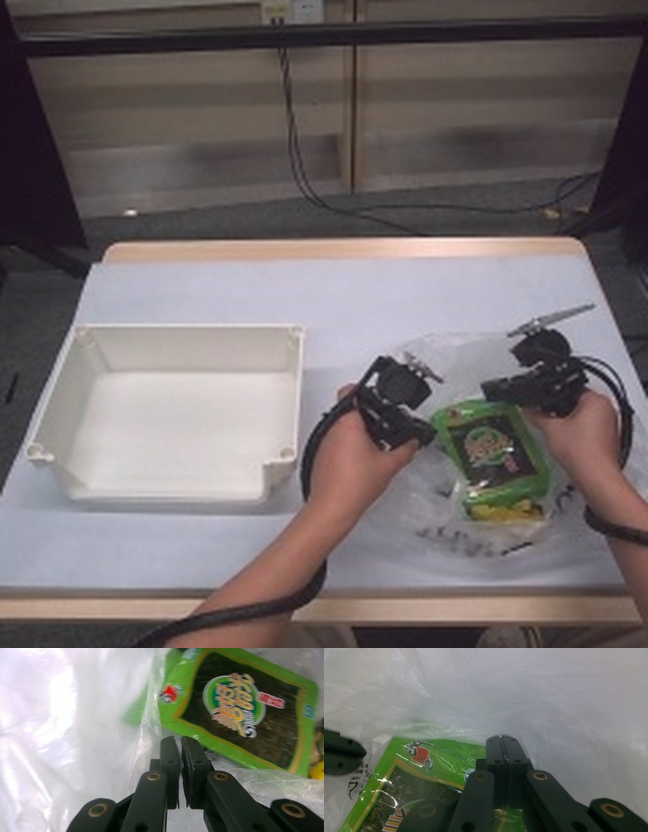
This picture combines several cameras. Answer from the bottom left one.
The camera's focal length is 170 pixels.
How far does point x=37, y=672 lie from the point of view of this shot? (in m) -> Close to 0.142 m.
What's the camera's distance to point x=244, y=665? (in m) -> 0.159 m or so.
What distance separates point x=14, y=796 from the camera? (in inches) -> Around 4.5 in.
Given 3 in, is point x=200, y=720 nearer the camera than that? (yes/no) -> No.
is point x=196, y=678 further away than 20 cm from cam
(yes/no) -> No.
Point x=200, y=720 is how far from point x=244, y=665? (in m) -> 0.075 m or so.
